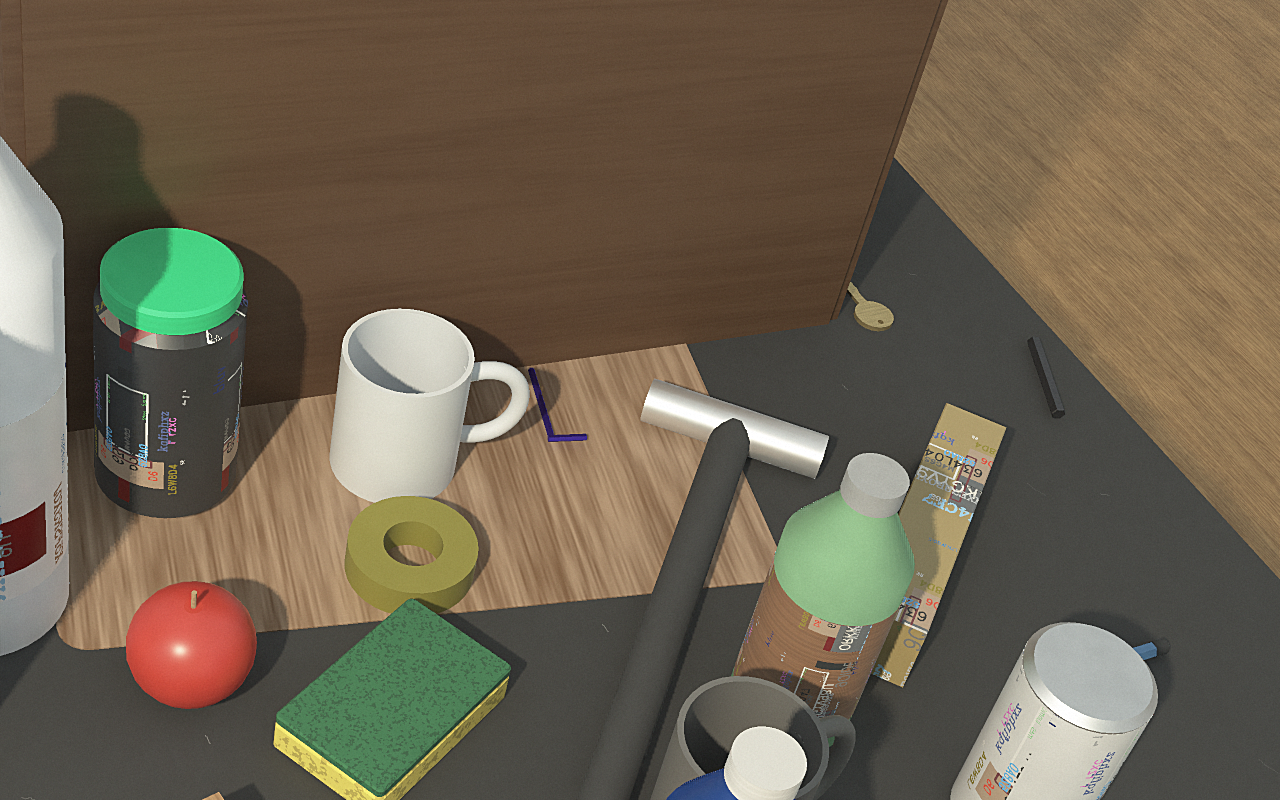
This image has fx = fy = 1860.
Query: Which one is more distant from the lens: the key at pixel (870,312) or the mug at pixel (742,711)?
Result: the key
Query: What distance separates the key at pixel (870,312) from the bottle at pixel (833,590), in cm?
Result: roughly 39.3 centimetres
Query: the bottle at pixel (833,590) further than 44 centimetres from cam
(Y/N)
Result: Y
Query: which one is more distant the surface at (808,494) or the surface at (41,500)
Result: the surface at (808,494)
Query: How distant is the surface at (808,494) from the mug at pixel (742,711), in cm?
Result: roughly 25.8 centimetres
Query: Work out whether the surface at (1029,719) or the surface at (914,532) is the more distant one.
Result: the surface at (914,532)
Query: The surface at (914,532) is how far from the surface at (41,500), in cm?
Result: roughly 46.3 centimetres
